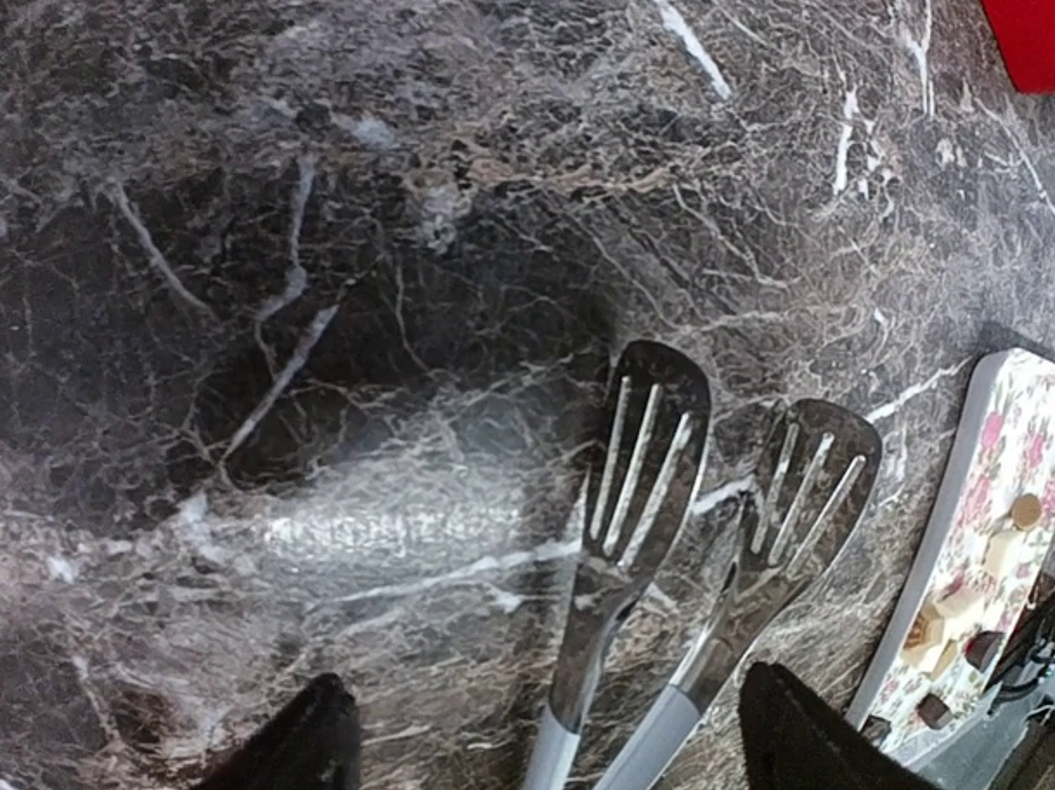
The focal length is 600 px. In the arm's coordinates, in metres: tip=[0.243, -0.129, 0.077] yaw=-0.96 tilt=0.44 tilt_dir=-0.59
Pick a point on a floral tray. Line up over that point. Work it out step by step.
Floral tray: pixel (1026, 413)
Where the gripper would land: (448, 537)
Gap right in the picture ≈ 0.335 m
Gap up in the picture ≈ -0.015 m (measured in the arm's xy plane; from this camera angle, the point appears above the landing spot)
Picture right, in the arm's axes = (cos(yaw), sin(yaw)) = (cos(-0.96), sin(-0.96)) = (0.574, -0.819)
Picture up, in the arm's axes = (-sin(yaw), cos(yaw)) = (0.819, 0.574)
Move = gap right × picture right + gap up × picture up = 0.335 × (0.574, -0.819) + (-0.015) × (0.819, 0.574) = (0.180, -0.283) m
Target = tip + move = (0.243, -0.129) + (0.180, -0.283) = (0.423, -0.412) m
Distance to move = √(0.180² + (-0.283)²) = 0.335 m
Already lined up (within 0.02 m)? 0.335 ≥ 0.02, so no
